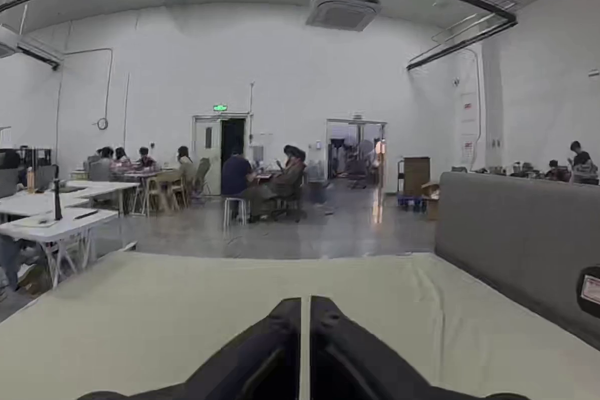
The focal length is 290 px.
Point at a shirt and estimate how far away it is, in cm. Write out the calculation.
Position in the image: (236, 171)
Edge pixels: (236, 155), (236, 195)
Size in the image = 195 - 155 = 40 px
True size ≈ 60.1 cm
Depth = focal length * true size / size in the image = 290 * 60.1 / 40 = 435.7 cm
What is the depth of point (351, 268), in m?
1.427
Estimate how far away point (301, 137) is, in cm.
732.1
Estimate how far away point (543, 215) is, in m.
0.825
